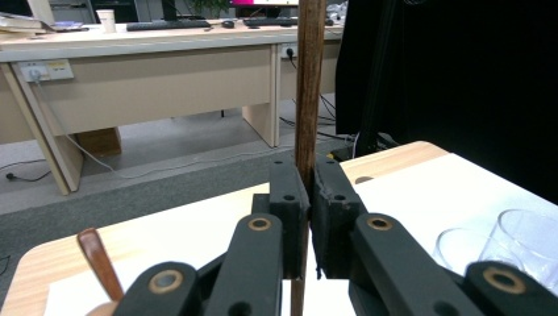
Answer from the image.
Tell me the distance between the camera and the surface at column 237, row 183. In metres, please. No need to be exact.
Answer:
1.6 m
Which one's nearer, the stick at column 309, row 79 or the surface at column 45, row 88?
Answer:
the stick at column 309, row 79
How far from the camera would you say the surface at column 224, row 41 is? In metres, please. No need to be exact.
Answer:
1.4 m
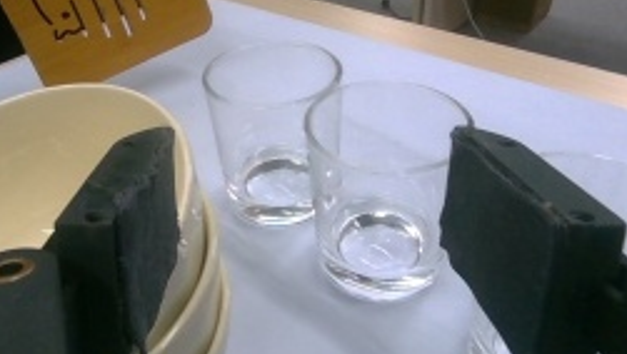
Tell me the distance between the camera and the surface at column 306, row 228. In metres, please. No need to be exact.
Answer:
0.3 m
Which one's nearer, the surface at column 113, row 220 or the surface at column 93, row 90?
Answer:
the surface at column 113, row 220
How far from the camera would you say the surface at column 208, row 185 is? In metres, please. No need to be exact.
Answer:
0.3 m
